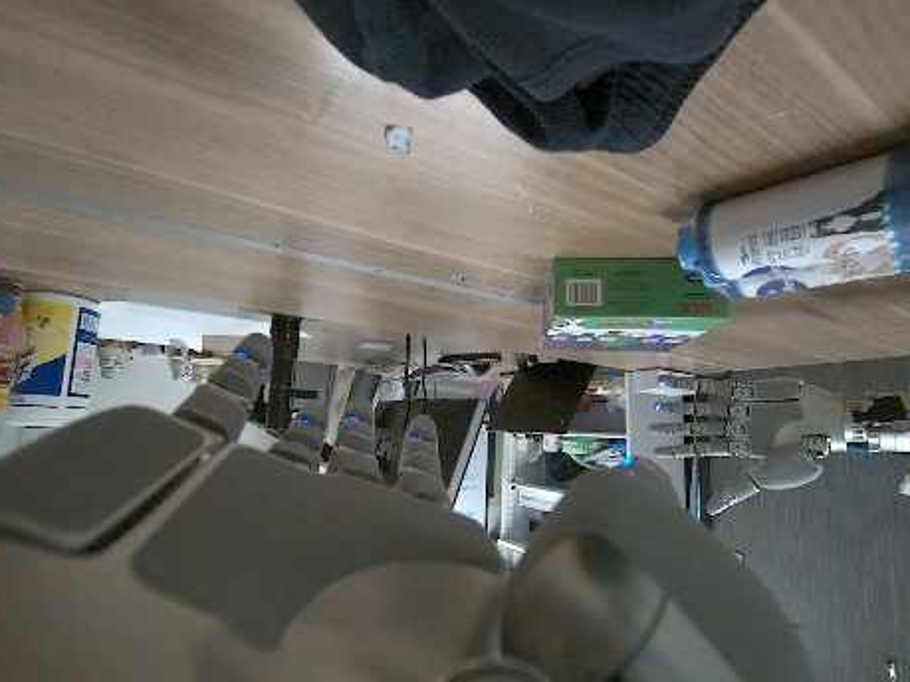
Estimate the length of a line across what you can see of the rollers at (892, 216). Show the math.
Actual size ≈ 6.9 cm
Edge pixels: (875, 157), (907, 269)
Size in the image = √((907 − 875)² + (269 − 157)²) = 116 px
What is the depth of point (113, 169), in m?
0.304
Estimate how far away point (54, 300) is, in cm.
73.6
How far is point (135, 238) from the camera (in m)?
0.420
